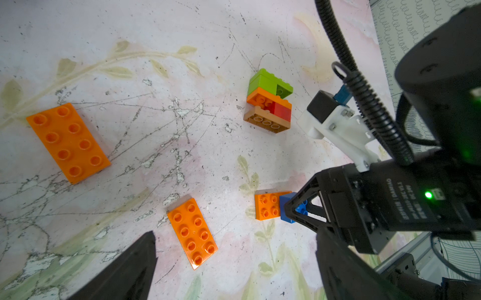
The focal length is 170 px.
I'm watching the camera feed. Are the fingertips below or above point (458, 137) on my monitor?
below
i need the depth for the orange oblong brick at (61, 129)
around 5.9 in
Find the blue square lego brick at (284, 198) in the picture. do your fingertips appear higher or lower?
lower
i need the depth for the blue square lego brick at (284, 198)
around 9.3 in
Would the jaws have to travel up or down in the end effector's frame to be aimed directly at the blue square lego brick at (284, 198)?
down
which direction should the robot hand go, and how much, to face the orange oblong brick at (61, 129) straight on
left by 6.2 in, up by 1.3 in
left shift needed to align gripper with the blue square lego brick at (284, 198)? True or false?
false
